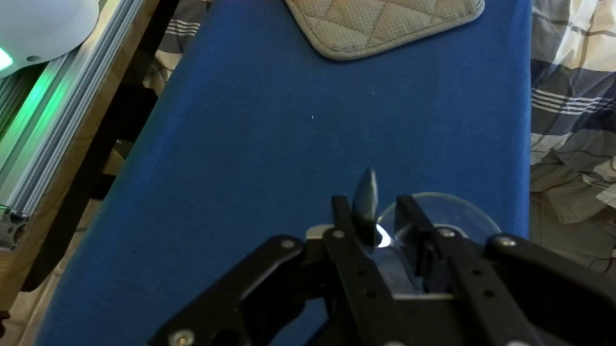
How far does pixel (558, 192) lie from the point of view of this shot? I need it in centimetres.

114.9cm.

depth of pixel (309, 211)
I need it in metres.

0.283m.

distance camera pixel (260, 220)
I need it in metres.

0.278m.

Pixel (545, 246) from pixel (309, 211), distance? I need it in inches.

48.5in.

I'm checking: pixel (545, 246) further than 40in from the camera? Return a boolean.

True

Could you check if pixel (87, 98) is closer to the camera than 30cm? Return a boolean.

False

